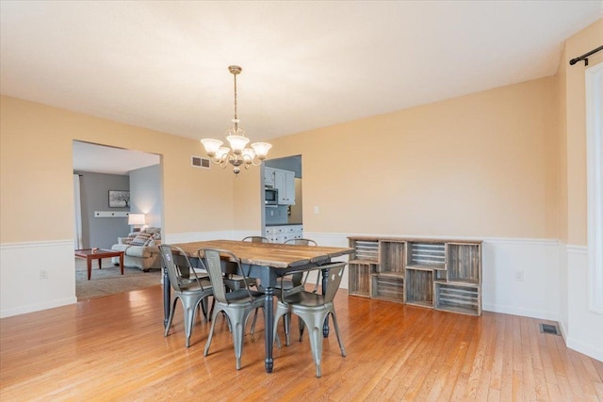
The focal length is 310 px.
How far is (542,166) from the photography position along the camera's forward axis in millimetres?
3197

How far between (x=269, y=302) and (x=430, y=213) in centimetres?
260

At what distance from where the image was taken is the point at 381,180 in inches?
170

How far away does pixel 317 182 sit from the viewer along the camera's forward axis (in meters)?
5.01

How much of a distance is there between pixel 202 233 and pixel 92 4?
161 inches

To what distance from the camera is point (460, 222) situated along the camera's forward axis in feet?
12.1

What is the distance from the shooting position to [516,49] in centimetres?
265

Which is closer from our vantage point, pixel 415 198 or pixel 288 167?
pixel 415 198

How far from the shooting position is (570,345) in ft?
8.15

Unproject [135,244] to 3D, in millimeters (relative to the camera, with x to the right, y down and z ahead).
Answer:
(-3772, 983, 6930)

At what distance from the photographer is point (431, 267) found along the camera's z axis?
3.60 meters

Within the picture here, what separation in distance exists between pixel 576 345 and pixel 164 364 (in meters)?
3.24

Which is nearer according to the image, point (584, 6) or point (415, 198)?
point (584, 6)

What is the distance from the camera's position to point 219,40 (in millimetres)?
2414

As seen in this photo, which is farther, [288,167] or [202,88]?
[288,167]

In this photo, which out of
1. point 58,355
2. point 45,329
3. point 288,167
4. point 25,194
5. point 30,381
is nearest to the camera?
point 30,381

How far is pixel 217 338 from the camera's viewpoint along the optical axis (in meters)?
2.79

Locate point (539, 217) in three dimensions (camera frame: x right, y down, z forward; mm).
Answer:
(2512, 179, 3227)

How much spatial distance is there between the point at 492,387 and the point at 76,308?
173 inches

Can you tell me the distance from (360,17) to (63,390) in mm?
3218

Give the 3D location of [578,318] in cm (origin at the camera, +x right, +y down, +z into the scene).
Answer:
(222, 95, 246)

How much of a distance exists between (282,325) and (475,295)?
2.22m

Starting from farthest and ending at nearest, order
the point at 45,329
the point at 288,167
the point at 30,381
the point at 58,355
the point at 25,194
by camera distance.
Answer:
the point at 288,167, the point at 25,194, the point at 45,329, the point at 58,355, the point at 30,381
